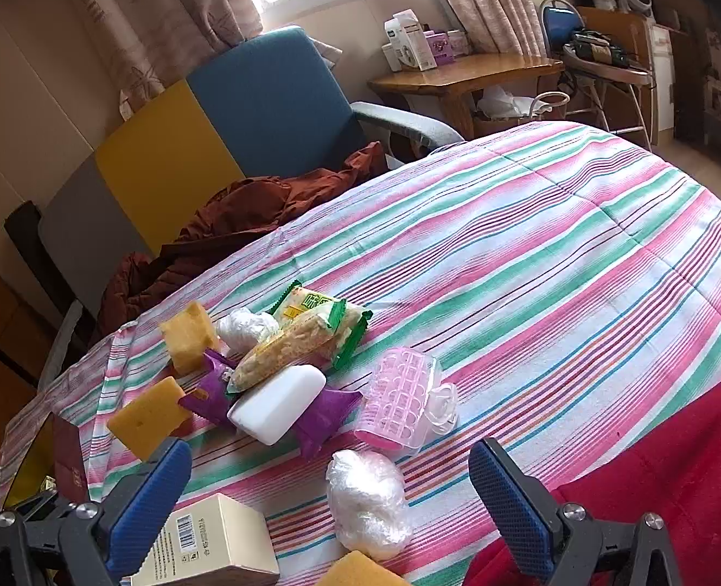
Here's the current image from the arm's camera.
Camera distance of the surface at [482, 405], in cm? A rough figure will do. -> 20 centimeters.
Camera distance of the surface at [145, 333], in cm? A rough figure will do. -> 42 centimeters.
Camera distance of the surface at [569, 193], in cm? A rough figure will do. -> 32 centimeters.
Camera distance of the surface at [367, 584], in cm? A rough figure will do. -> 11 centimeters.
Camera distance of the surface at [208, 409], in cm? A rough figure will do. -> 25 centimeters.
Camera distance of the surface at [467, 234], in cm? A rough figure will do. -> 32 centimeters.
